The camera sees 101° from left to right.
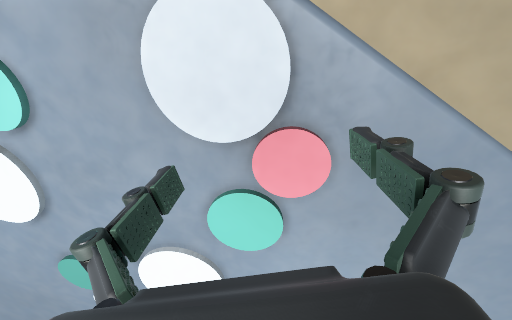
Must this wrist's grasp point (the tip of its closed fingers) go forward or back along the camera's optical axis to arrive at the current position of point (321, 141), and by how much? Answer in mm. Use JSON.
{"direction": "forward", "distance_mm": 108}

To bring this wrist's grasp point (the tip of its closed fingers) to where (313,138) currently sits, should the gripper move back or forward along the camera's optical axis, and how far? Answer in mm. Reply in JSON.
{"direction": "forward", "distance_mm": 107}

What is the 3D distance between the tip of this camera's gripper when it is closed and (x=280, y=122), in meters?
0.128

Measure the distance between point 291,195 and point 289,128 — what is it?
0.106 meters

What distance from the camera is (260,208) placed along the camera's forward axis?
34.2 cm

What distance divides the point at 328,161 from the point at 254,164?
0.335ft

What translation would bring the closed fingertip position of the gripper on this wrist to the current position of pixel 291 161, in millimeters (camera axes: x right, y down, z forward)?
(46, 1, 126)

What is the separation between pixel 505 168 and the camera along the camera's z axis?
278mm

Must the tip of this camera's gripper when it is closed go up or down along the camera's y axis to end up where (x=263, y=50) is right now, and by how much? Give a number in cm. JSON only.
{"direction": "up", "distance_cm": 12.3}

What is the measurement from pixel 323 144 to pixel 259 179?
10.4cm

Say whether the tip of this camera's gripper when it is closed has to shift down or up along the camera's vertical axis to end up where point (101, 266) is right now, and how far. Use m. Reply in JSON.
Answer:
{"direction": "down", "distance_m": 0.042}

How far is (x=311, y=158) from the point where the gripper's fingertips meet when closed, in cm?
14.1

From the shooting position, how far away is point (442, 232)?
7.1 centimetres

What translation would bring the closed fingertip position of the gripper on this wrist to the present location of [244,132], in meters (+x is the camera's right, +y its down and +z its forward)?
(-0.019, -0.038, 0.114)

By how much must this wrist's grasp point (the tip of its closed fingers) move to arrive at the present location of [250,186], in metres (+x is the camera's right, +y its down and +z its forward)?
(-0.012, 0.041, 0.167)

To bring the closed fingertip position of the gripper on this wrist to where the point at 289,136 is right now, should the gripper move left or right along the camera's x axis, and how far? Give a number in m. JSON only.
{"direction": "right", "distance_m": 0.041}

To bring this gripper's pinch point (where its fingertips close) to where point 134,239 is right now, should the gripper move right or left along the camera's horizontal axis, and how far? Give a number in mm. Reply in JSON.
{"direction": "left", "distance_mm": 71}

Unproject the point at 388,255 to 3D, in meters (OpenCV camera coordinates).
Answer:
(0.039, 0.028, 0.062)

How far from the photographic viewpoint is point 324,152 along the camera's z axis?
285 mm

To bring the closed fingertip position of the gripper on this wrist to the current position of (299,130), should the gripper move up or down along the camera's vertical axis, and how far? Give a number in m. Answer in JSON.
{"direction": "up", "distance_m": 0.039}
